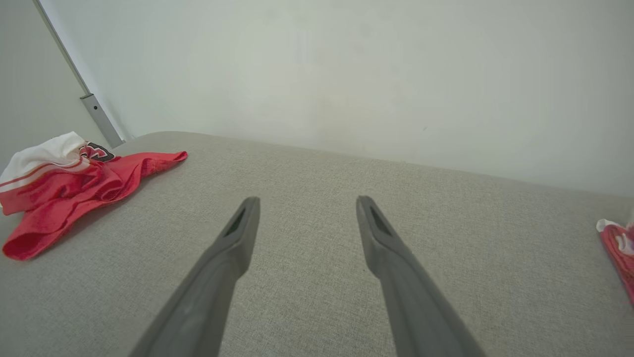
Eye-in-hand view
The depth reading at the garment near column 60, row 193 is 12.8 inches.
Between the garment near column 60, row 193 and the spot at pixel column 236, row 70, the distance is 15.5 inches.
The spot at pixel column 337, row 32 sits 16.8 inches from the camera.
